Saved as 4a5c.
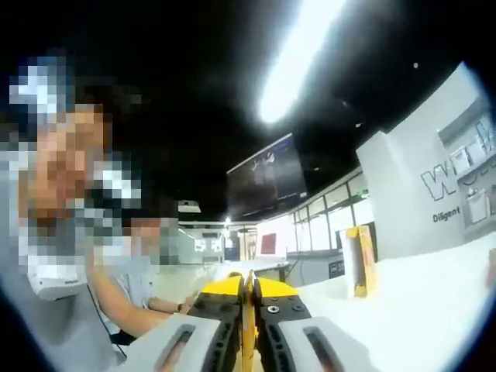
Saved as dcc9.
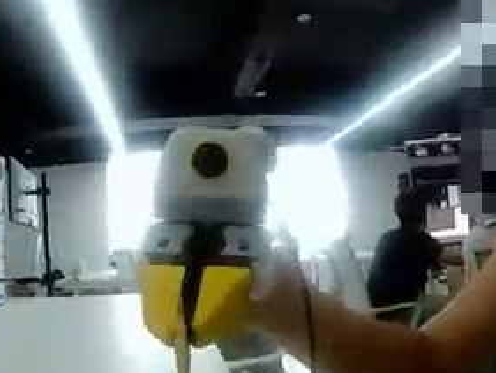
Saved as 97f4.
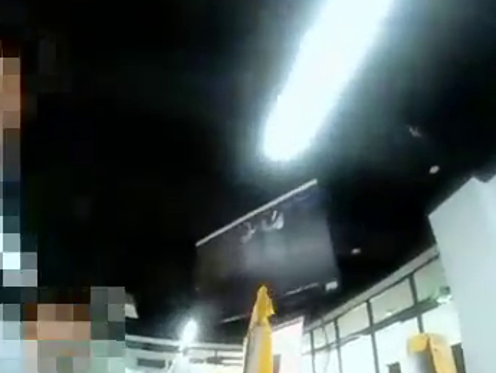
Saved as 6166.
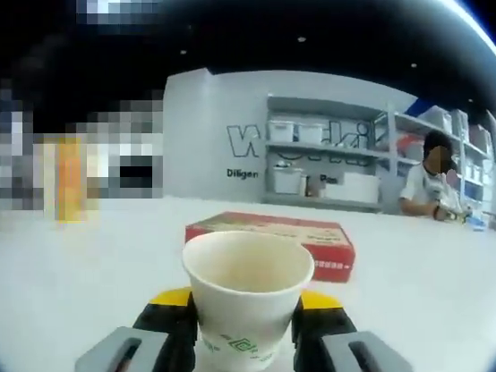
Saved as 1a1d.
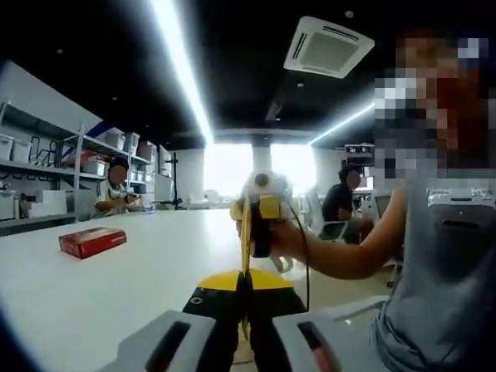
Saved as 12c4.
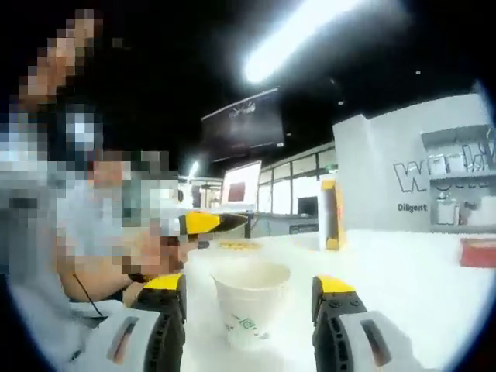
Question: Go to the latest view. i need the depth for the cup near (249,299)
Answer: 0.10 metres

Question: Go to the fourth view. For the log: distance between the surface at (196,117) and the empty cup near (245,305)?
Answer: 3.03 metres

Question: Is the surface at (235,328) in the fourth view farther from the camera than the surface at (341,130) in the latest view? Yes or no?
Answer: no

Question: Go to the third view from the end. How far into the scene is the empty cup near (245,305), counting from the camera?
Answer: 0.06 metres

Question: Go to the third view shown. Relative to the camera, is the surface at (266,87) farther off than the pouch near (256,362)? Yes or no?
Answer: yes

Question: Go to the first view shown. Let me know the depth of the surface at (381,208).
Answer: 2.20 metres

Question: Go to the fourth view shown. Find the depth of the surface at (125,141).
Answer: 3.26 metres

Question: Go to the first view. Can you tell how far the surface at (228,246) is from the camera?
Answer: 4.71 metres

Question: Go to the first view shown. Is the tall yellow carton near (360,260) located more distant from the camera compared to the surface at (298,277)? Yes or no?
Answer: no

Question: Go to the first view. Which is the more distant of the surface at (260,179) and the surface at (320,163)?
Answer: the surface at (320,163)

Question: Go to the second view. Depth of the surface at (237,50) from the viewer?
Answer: 3.31 metres

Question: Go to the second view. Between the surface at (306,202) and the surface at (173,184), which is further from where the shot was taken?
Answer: the surface at (306,202)

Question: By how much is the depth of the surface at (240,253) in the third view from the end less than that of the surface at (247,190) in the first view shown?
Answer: 0.90 metres

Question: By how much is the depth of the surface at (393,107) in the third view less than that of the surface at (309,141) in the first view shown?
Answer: 0.37 metres

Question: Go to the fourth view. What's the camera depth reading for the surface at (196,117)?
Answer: 2.75 metres

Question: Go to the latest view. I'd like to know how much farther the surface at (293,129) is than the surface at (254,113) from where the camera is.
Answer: 2.28 metres

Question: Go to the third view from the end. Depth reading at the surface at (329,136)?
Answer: 2.63 metres

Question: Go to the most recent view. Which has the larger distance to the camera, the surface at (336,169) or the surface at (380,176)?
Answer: the surface at (336,169)

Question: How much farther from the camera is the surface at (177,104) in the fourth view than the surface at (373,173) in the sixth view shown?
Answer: 0.61 metres

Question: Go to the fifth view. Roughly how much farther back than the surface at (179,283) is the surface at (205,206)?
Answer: 2.88 metres

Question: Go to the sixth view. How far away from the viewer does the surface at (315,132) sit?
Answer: 3.08 metres

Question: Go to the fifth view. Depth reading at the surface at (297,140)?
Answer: 4.85 metres

